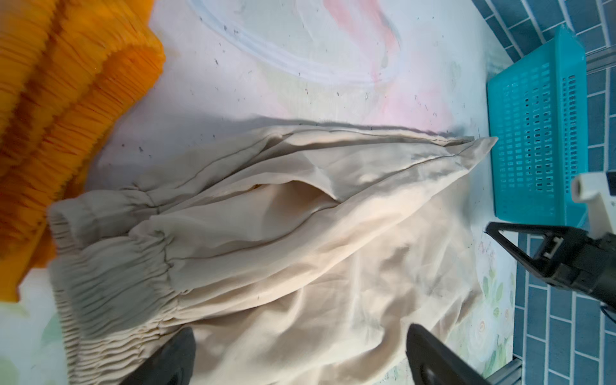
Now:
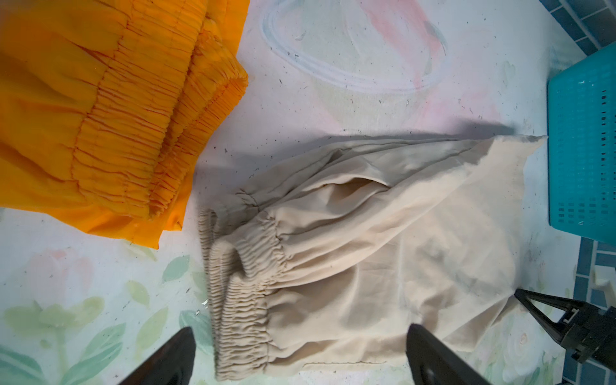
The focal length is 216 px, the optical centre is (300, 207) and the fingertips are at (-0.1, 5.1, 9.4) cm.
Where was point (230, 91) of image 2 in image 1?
[139, 67]
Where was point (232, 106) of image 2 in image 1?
[145, 88]
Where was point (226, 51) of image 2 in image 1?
[123, 6]
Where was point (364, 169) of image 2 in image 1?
[310, 173]
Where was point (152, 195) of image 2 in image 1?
[2, 218]
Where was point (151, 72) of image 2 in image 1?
out of view
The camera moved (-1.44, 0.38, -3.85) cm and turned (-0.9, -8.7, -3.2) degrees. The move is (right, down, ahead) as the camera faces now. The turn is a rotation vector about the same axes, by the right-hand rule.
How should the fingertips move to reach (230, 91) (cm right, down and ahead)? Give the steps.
In image 1: (139, 67)
Lens distortion: small
Corrected for the turn = (139, 67) rotated by (0.9, 8.7, 3.2) degrees = (191, 68)
Parallax in x = 191 - 230 = -39 px
Pixels from centre = 191 - 300 = -109 px
Depth = (focal length * move right - pixels from centre * move ahead) / parallax = (216 * (-1.44) - (-109) * (-3.85)) / (-39) = (-311.04 - 419.65) / (-39) = -730.69 / (-39) = 18.7 cm
Right of the camera: about -6.1 cm
Down from the camera: about -9.4 cm
From the fingertips = (right, down, depth) - fingertips = (-6.1, -9.4, 18.7) - (-0.1, 5.1, 9.4) = (-6.0, -14.5, 9.3) cm
Between the fingers? no
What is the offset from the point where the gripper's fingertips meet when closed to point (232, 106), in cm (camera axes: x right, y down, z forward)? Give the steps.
In image 1: (145, 88)
Lens distortion: small
Corrected for the turn = (145, 88) rotated by (0.9, 8.7, 3.2) degrees = (195, 87)
Parallax in x = 195 - 232 = -37 px
Pixels from centre = 195 - 300 = -105 px
Depth = (focal length * move right - pixels from centre * move ahead) / parallax = (216 * (-1.44) - (-105) * (-3.85)) / (-37) = (-311.04 - 404.25) / (-37) = -715.29 / (-37) = 19.3 cm
Right of the camera: about -6.1 cm
Down from the camera: about -8.5 cm
From the fingertips = (right, down, depth) - fingertips = (-6.1, -8.5, 19.3) - (-0.1, 5.1, 9.4) = (-6.0, -13.6, 9.9) cm
Between the fingers? no
